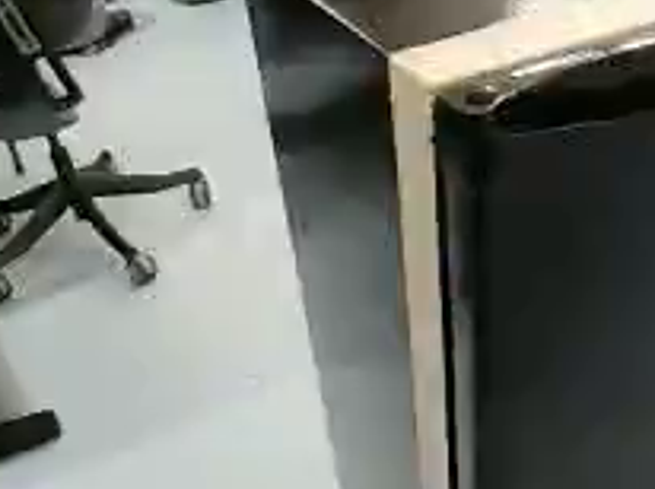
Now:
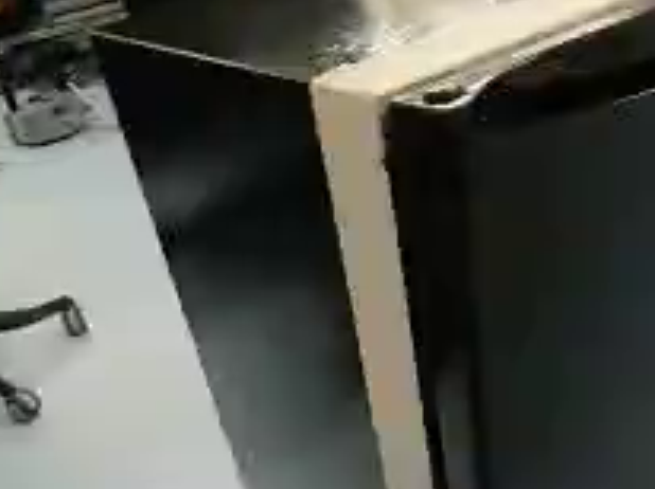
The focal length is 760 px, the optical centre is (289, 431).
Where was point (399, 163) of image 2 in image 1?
[445, 145]
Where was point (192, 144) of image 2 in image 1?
[305, 73]
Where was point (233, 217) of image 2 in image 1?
[330, 145]
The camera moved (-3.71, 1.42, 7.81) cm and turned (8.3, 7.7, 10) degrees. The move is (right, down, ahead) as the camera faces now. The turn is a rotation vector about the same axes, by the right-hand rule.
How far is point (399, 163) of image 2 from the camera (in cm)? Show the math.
Match in image 1: (445, 145)
Lens distortion: small
Without the rotation = (445, 145) rotated by (-8.3, -7.7, -10) degrees = (297, 255)
Disparity in x = 297 - 399 = -102 px
Pixels from centre = 297 - 289 = 8 px
Depth = (focal length * move right - pixels from centre * move ahead) / disparity = (760 * (-3.71) - 8 * 7.81) / (-102) = (-2819.6 - 62.48) / (-102) = -2882.08 / (-102) = 28.3 cm
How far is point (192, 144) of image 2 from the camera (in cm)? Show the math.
Match in image 1: (305, 73)
Lens distortion: small
Without the rotation = (305, 73) rotated by (-8.3, -7.7, -10) degrees = (154, 207)
Disparity in y = 207 - 144 = 63 px
Pixels from centre = 207 - 431 = -224 px
Depth = (focal length * move down - pixels from centre * move ahead) / disparity = (760 * 1.42 - (-224) * 7.81) / 63 = (1079.2 - (-1749.44)) / 63 = 2828.64 / 63 = 44.9 cm
